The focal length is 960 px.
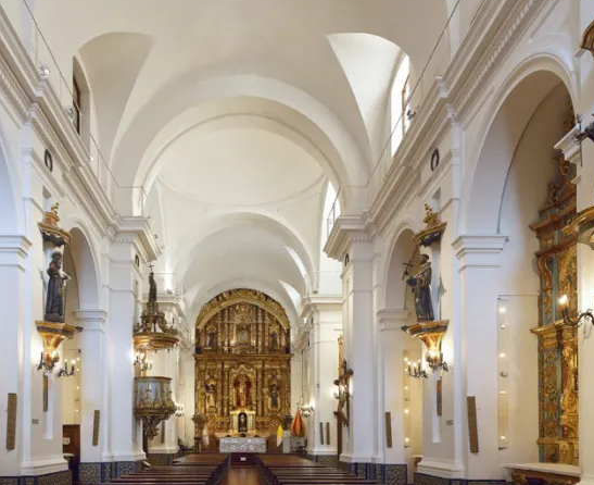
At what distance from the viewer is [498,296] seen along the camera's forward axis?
465 inches

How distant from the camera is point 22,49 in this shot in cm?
1127

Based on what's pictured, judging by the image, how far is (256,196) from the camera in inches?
1157

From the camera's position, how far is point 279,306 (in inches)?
1756

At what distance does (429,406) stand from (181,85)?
8.69 metres

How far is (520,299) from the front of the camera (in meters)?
11.9

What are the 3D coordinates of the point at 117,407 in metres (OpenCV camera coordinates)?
(-3.65, 3.35, 19.41)

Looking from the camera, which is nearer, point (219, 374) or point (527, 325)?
point (527, 325)

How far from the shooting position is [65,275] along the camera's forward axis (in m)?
13.3

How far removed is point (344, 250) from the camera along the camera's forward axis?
21.2 metres

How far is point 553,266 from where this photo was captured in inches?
456

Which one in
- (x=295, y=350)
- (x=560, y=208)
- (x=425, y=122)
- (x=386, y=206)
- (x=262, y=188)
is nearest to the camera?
(x=560, y=208)

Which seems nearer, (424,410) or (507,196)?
(507,196)

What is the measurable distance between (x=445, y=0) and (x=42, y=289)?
21.5 ft

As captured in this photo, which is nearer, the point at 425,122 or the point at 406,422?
the point at 425,122

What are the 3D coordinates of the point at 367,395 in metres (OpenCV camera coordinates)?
(1.38, 3.01, 19.07)

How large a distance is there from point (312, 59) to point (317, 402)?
38.2 feet

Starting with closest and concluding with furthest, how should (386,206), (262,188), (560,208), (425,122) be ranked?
(560,208) → (425,122) → (386,206) → (262,188)

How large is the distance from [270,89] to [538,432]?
33.4 feet

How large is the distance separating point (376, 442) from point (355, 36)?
25.3 feet

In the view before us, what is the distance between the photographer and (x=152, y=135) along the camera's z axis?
19488mm

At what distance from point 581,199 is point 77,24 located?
913 centimetres

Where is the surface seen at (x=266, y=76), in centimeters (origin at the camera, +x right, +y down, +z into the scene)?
(-62, -338, 1957)
